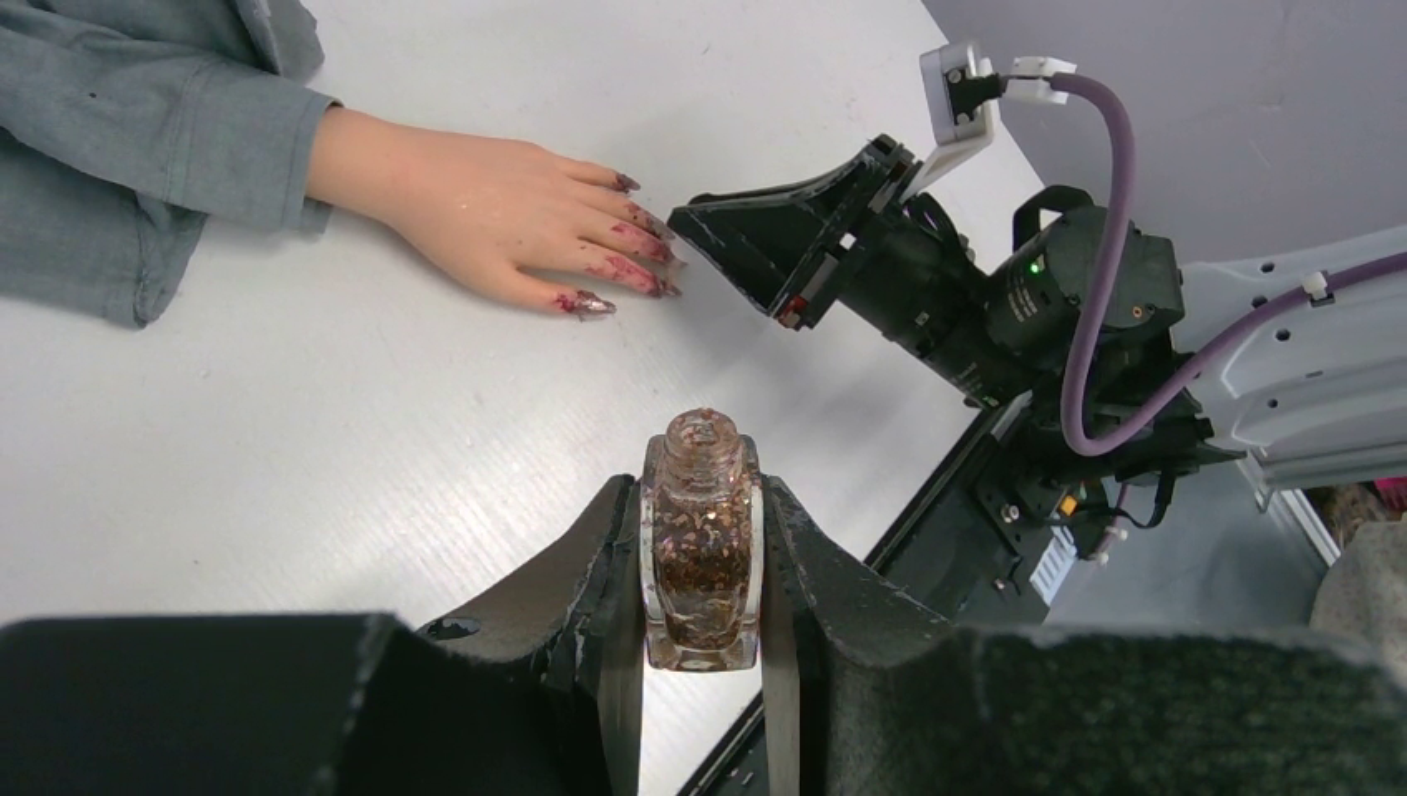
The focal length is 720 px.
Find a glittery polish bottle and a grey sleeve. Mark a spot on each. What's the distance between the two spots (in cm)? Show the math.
Glittery polish bottle: pixel (701, 481), depth: about 12.1 cm
Grey sleeve: pixel (158, 133), depth: about 28.9 cm
Offset in the image plane: about 25.5 cm
Depth offset = 28.9 - 12.1 = 16.8 cm
Straight-line distance = sqrt(offset in the image plane^2 + depth offset^2) = sqrt(25.5^2 + 16.8^2) = 30.5 cm
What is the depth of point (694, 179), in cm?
48.9
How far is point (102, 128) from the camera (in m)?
0.278
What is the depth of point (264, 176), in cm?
30.8
